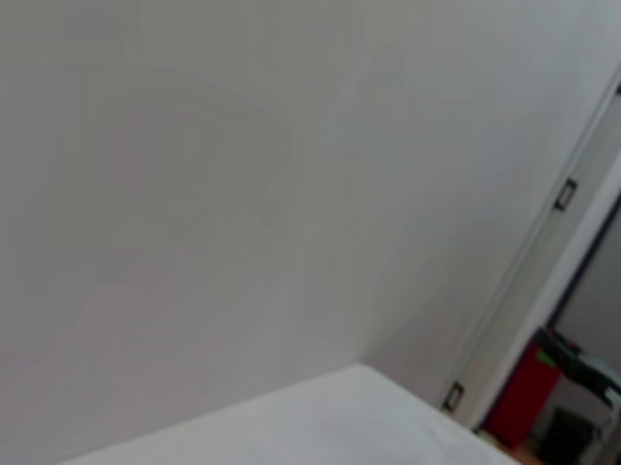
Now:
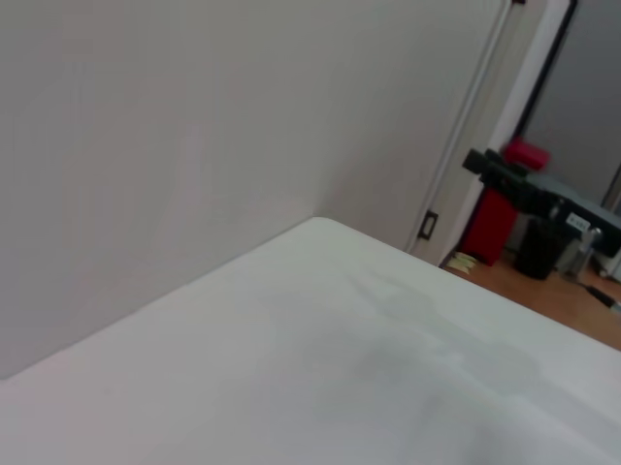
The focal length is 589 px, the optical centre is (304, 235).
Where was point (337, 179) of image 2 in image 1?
[381, 334]
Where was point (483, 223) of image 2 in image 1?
[509, 404]
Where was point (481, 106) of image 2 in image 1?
[514, 290]
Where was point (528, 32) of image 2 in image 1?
[562, 231]
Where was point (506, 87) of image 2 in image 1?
[538, 277]
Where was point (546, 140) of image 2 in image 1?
[576, 333]
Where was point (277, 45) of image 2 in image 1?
[357, 223]
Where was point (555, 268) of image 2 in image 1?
[578, 463]
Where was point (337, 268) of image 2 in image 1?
[375, 411]
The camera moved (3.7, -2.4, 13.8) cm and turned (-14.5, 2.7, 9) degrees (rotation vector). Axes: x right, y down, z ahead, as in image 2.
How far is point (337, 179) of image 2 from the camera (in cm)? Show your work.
Same point in image 1: (381, 334)
Lens distortion: small
Without the rotation = (381, 334) rotated by (14.5, -2.7, -9) degrees = (355, 173)
Parallax in x = 355 − 337 = 18 px
Pixels from centre = 355 − 304 = 51 px
Depth = (focal length × move right − pixels from centre × move ahead) / parallax = (589 × 3.7 − 51 × 13.8) / 18 = (2179.3 − 703.8) / 18 = 1475.5 / 18 = 82.0 cm
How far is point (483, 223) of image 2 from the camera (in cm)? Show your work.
Same point in image 1: (509, 404)
Lens distortion: small
Without the rotation = (509, 404) rotated by (14.5, -2.7, -9) degrees = (484, 220)
Parallax in y = 220 − 223 = -3 px, too small to triangulate
Depth ≈ 258.0 cm
